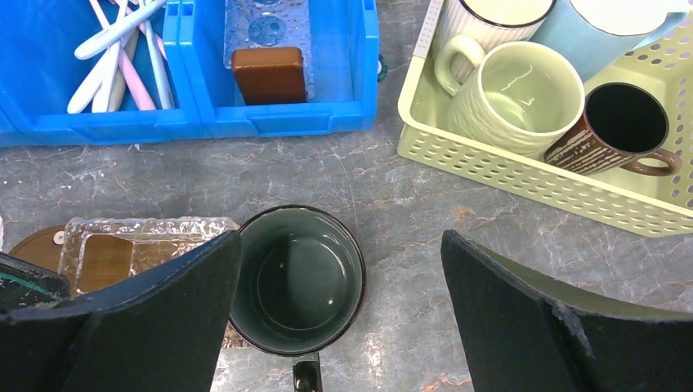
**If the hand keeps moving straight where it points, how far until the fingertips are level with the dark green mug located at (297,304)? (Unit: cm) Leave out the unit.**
3.3

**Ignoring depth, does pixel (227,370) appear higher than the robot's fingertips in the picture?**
no

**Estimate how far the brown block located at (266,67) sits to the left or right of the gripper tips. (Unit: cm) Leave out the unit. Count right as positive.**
-6.4

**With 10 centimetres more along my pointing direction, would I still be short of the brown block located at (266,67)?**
yes

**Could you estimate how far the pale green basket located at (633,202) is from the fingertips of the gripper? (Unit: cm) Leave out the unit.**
26.8

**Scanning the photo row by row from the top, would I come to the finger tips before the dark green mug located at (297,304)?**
yes

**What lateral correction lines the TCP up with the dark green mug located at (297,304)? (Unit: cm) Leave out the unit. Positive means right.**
-3.8

